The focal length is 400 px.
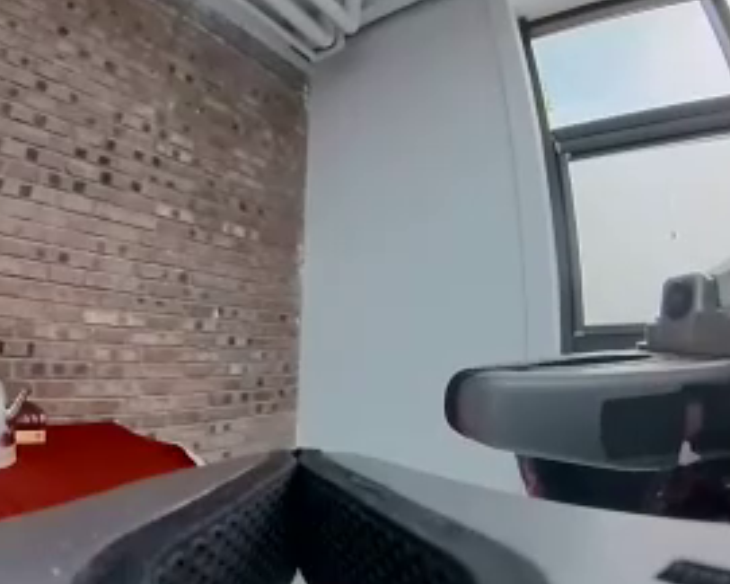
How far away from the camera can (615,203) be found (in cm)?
156.9

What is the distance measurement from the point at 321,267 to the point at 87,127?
1178 mm

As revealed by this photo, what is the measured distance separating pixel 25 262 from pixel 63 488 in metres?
0.68

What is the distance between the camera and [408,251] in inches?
67.04

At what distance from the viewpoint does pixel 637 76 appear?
4.876 feet

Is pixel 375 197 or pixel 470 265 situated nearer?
pixel 470 265

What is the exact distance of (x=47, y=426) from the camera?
927 millimetres

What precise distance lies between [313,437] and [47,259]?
53.79 inches

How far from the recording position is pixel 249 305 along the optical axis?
5.446ft

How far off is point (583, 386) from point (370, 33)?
2.23 metres

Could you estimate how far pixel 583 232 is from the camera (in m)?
1.63

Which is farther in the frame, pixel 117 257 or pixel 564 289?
pixel 564 289

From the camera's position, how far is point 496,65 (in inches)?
60.86

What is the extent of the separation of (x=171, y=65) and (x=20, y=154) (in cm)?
71.3

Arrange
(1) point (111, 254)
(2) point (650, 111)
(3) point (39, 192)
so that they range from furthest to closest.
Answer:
(2) point (650, 111) > (1) point (111, 254) > (3) point (39, 192)

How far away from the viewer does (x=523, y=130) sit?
147.0cm

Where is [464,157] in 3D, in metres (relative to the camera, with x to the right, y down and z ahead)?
(0.411, -0.535, 1.602)

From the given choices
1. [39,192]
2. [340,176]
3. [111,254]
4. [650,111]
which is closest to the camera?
[39,192]

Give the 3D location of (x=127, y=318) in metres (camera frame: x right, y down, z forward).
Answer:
(-0.766, 0.100, 1.188)

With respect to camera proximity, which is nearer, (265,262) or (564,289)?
(564,289)

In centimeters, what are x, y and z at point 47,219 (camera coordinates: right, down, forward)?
(-92.0, -20.3, 95.3)

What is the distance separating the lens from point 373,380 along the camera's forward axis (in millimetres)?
1734

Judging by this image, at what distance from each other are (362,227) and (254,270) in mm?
521
